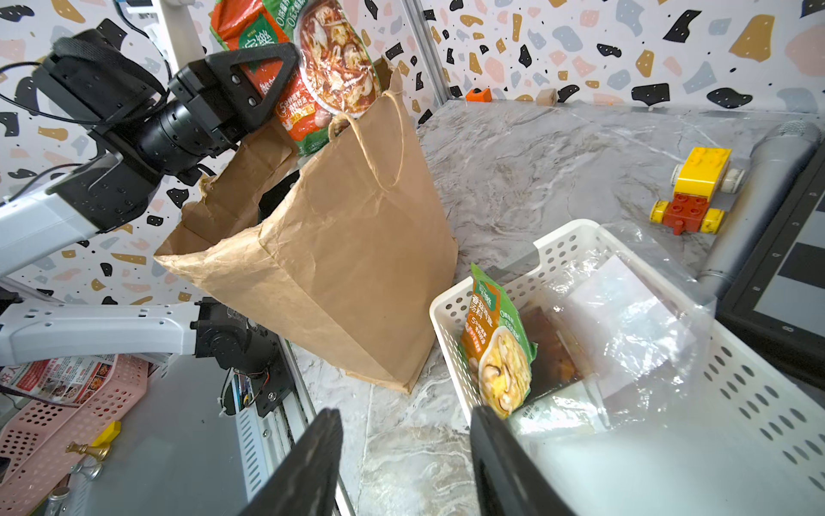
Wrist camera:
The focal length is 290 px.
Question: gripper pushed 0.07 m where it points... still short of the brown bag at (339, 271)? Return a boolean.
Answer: True

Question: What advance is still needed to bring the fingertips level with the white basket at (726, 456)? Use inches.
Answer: Estimated 3.2 in.

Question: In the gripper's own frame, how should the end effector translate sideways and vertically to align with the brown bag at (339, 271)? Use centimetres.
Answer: It's 6.3 cm left and 4.1 cm down.

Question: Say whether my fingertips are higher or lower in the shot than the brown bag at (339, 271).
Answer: The fingertips are lower in the shot.

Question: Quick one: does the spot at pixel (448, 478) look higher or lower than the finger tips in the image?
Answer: In the image, the spot at pixel (448, 478) appears lower than the finger tips.

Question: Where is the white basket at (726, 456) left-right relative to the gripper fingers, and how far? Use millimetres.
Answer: About 256 mm right.

